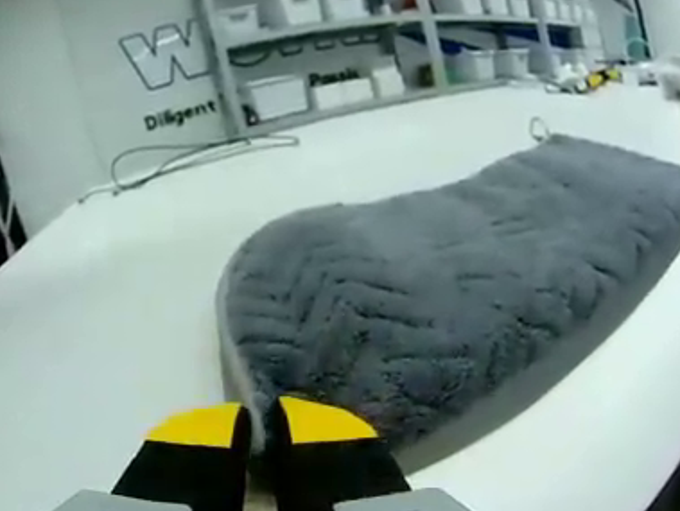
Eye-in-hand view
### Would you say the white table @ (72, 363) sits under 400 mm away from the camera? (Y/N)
Y

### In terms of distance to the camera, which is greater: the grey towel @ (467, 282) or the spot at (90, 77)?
spot at (90, 77)

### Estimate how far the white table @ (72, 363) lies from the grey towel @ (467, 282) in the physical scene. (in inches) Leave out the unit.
8.8

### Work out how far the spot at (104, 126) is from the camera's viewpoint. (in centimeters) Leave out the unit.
218.9

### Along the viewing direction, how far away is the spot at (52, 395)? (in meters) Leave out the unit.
0.158

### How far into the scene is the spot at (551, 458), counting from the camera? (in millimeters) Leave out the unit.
102

